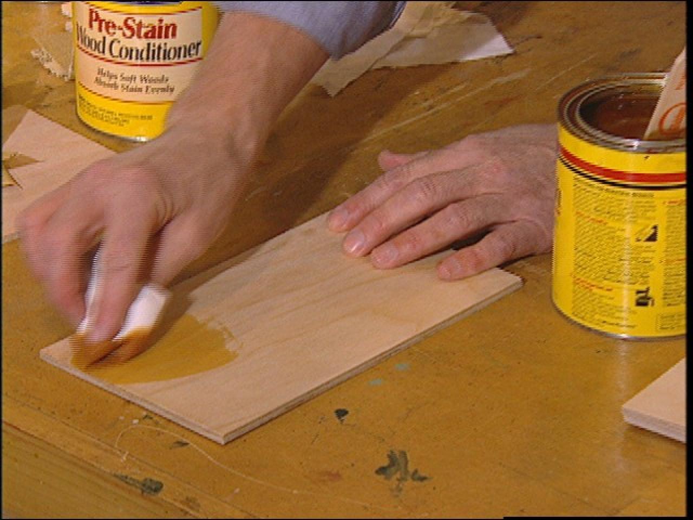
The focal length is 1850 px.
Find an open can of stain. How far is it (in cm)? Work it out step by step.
Position in the image: (621, 213)
Edges: (610, 78), (629, 338)
Span in the image = sqrt((629 - 610)**2 + (338 - 78)**2) = 261 px
Real span ~ 15.1 cm
Distance from the camera = focal length * real span / span in the image = 1850 * 15.1 / 261 = 107.0 cm
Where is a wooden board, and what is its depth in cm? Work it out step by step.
Position in the image: (282, 329)
Edges: (47, 361), (515, 277)
Span in the image = sqrt((515 - 47)**2 + (361 - 277)**2) = 475 px
Real span ~ 28.2 cm
Distance from the camera = focal length * real span / span in the image = 1850 * 28.2 / 475 = 109.8 cm
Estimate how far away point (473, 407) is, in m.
1.037
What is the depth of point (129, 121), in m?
1.315
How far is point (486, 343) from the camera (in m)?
1.097
